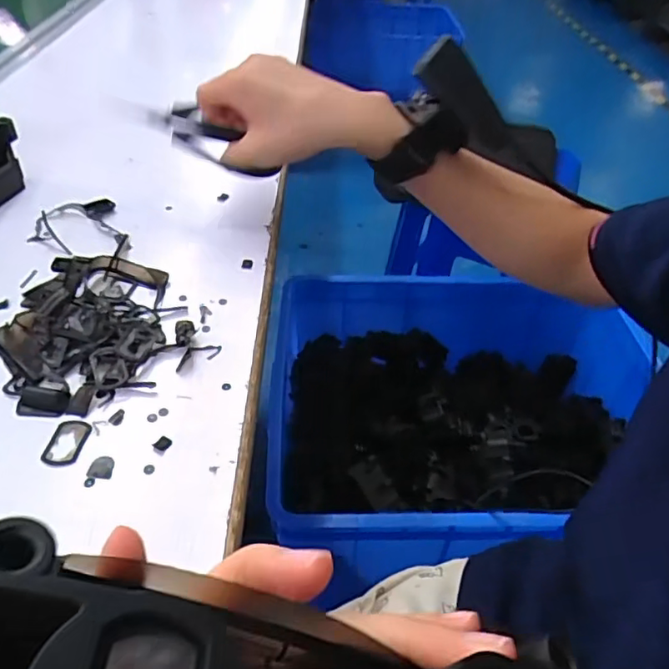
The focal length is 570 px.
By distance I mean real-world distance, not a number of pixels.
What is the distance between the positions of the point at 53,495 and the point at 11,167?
271mm

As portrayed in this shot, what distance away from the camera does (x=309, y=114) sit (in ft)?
1.179

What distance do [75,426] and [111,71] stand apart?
1069 millimetres

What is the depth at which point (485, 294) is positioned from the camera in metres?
1.026

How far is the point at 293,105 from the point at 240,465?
0.227 metres

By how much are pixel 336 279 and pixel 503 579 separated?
0.667 m

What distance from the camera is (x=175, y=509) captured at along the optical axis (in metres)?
0.243

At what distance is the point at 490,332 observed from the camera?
1.075 metres

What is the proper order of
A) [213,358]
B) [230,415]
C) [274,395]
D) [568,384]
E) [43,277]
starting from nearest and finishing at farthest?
[230,415] < [213,358] < [43,277] < [274,395] < [568,384]

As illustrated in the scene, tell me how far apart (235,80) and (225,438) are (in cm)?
22.4

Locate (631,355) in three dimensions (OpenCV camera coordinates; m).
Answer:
(0.470, 0.034, 0.894)

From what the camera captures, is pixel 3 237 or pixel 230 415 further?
pixel 3 237

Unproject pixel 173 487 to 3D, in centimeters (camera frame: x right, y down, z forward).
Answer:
(-7.1, 6.8, 25.1)

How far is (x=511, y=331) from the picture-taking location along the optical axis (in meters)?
1.078

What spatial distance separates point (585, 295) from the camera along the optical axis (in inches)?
16.26

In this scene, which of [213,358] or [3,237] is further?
[3,237]

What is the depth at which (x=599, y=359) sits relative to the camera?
3.311 ft

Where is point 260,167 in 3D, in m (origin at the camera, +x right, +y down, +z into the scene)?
(-0.048, -0.110, 0.371)

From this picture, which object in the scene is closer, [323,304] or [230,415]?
[230,415]

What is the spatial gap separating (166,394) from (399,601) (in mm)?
208

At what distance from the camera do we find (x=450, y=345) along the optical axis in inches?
42.39

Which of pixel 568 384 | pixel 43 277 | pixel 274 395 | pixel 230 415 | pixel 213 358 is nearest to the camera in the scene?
pixel 230 415

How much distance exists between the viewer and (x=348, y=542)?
708 mm
